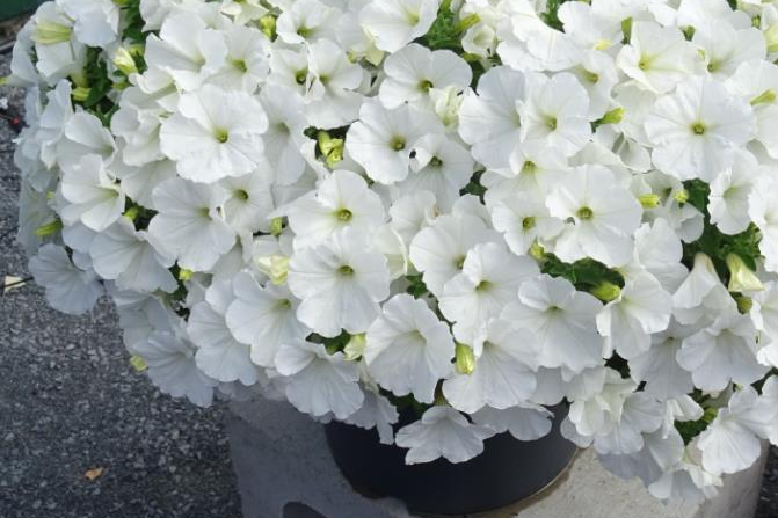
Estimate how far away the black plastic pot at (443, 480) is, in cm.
163.4
